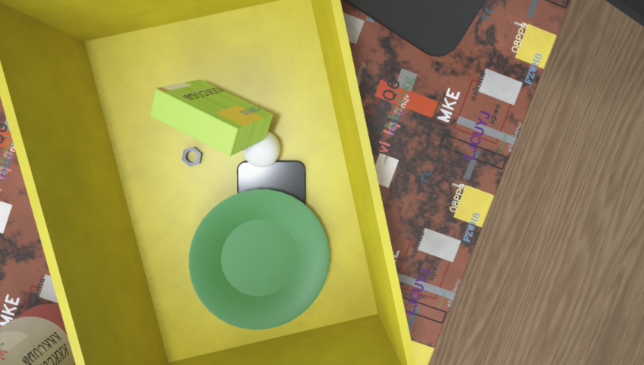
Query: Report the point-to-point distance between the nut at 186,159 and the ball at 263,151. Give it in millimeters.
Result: 91 millimetres
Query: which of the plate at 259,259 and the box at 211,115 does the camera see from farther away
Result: the plate
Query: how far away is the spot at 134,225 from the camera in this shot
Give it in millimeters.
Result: 529 millimetres
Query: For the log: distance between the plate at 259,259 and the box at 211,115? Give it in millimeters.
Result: 175 millimetres
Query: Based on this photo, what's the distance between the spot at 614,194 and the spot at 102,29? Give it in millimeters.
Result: 1263 millimetres
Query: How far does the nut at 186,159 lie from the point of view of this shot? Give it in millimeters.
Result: 516 millimetres
